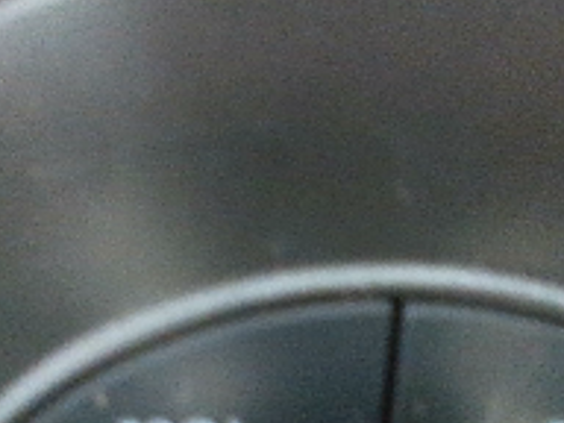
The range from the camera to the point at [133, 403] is 5.6 cm.
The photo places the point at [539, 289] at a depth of 5.4 cm.
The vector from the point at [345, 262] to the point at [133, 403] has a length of 1.6 cm.
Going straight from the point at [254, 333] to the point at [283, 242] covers 0.6 cm.
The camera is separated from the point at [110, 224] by 5.1 cm.
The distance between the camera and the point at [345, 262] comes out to 5.2 cm.
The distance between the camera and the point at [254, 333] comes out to 5.4 cm.
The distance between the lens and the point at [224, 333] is 5.4 cm.
